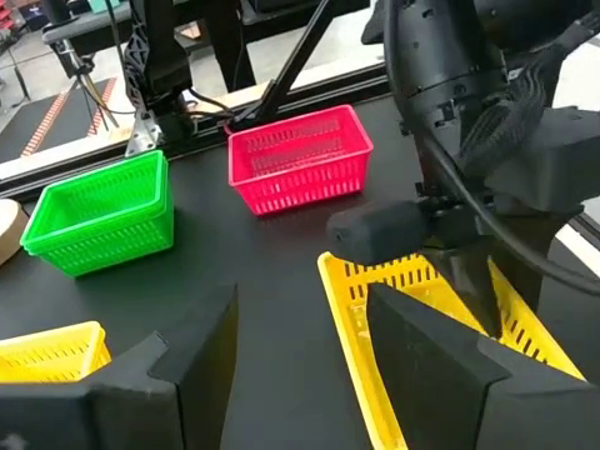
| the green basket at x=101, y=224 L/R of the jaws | left |
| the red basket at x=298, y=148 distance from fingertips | 0.422 meters |
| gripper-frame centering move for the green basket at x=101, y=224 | left: 0.179 meters, down: 0.080 meters |
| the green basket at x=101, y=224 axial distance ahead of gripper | 0.290 meters |
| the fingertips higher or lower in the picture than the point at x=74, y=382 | higher |
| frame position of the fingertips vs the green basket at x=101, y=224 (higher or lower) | lower |
